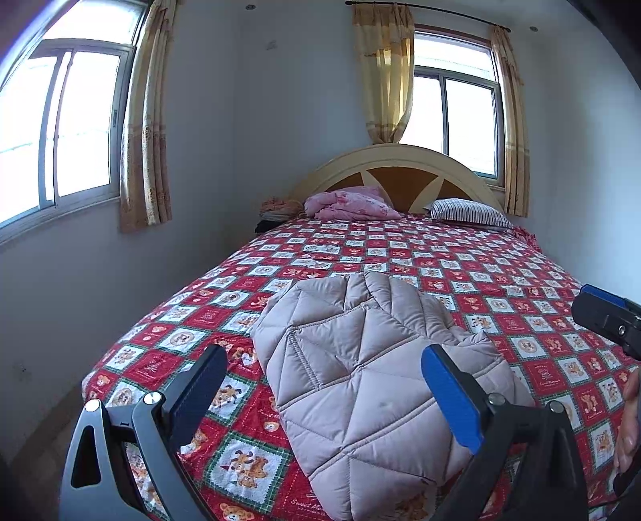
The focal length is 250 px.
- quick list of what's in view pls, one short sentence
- A bed with a patterned red sheet, a quilted item, a pillow, pink bedding, two windows, curtains and black gripper parts.
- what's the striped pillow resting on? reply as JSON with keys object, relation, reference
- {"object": "striped pillow", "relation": "on", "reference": "bed"}
- How far off is the beige quilted puffer jacket at x=369, y=373 from whoever took this picture?
- 0.23 m
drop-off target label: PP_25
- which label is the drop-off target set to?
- PP_25
- how far apart the bed at x=521, y=281 and the beige quilted puffer jacket at x=369, y=373
- 0.81 m
- What is the distance between the camera and the bed at x=521, y=281?
- 0.68 m
- Taking depth into account, what's the distance between pixel x=242, y=198 and pixel x=490, y=303?
- 2.14 m
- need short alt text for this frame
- Wide-angle view of a bedroom with black gripper jaws in front of a bed.
